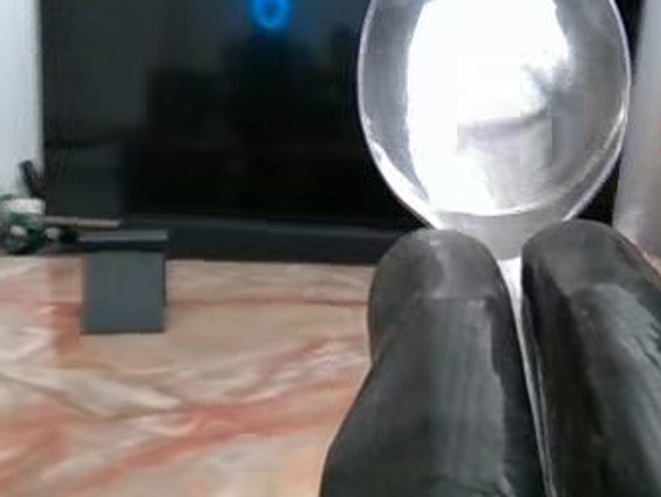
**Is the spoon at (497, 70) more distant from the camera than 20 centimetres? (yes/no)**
No.

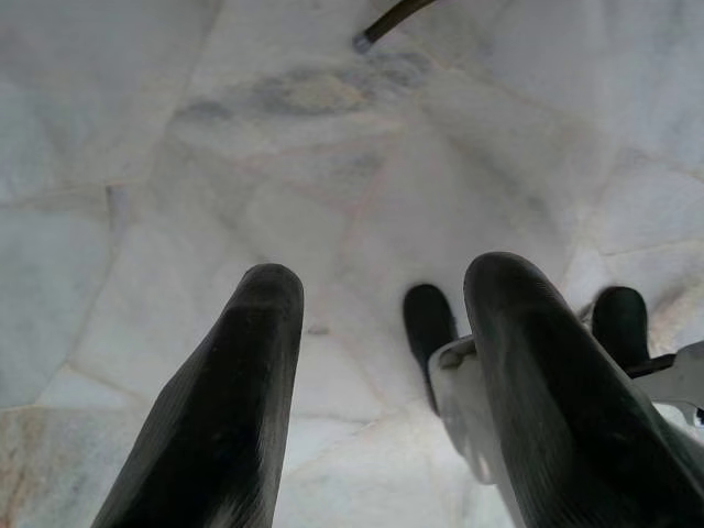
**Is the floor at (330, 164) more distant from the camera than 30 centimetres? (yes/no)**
Yes.

